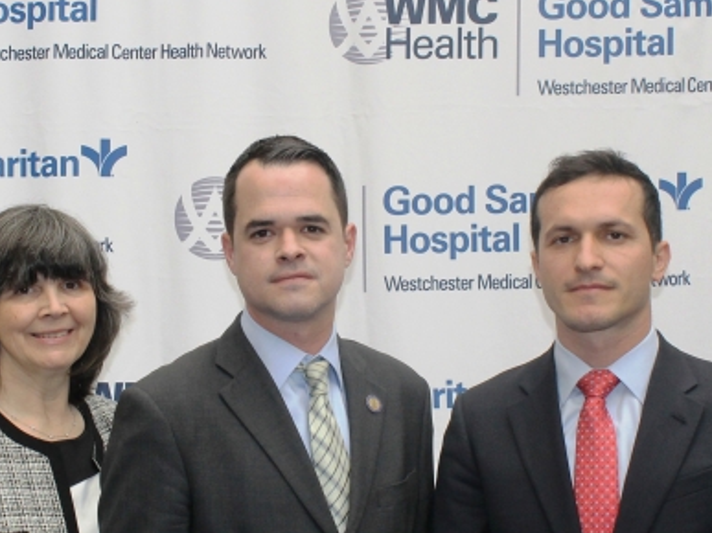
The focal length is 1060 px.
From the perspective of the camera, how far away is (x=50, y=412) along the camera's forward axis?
267 centimetres

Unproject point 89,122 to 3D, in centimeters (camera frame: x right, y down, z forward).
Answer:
(-100, -54, 397)

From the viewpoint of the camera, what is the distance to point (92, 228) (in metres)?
3.97

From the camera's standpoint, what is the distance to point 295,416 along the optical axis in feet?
7.62

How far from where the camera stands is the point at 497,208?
4033 mm

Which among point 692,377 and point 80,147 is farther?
point 80,147

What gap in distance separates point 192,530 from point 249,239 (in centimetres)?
63

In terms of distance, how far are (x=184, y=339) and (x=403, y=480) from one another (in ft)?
6.04

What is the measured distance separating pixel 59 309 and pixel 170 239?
1.47 metres

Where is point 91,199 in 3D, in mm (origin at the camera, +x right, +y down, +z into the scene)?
(-995, -252, 3970)

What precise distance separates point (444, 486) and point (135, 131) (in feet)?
7.05

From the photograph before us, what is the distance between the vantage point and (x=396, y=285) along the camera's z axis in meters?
4.03

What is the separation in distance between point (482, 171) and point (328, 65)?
71 centimetres

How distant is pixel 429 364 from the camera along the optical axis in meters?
4.02

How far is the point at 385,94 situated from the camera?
4.02 m

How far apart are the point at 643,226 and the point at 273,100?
6.54ft

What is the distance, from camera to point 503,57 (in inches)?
159

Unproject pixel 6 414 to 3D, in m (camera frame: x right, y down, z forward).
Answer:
(-0.87, 0.37, 2.60)

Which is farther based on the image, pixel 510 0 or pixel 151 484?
pixel 510 0

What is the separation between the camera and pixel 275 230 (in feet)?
7.47

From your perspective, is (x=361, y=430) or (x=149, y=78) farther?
(x=149, y=78)
